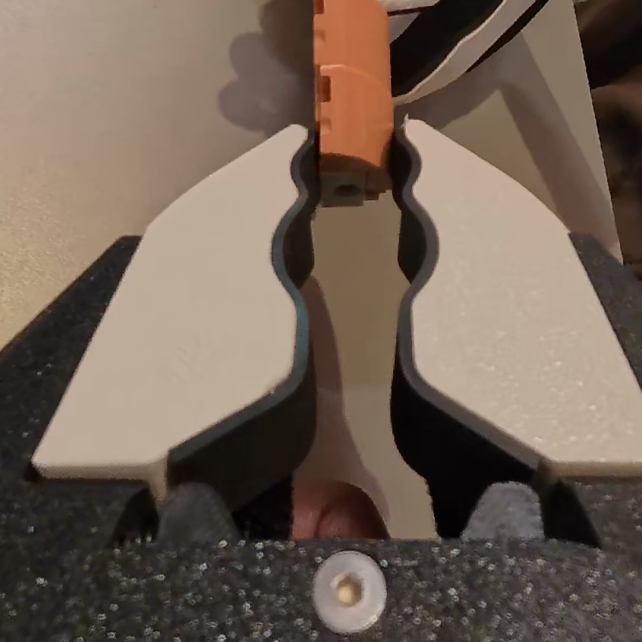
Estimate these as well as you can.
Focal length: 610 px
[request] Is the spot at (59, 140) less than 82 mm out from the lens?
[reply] No
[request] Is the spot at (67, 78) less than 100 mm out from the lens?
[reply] No
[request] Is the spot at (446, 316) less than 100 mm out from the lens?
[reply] Yes
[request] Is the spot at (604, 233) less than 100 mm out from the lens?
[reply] No
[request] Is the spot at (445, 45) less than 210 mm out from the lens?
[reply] Yes
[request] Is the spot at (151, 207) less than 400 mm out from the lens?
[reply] Yes
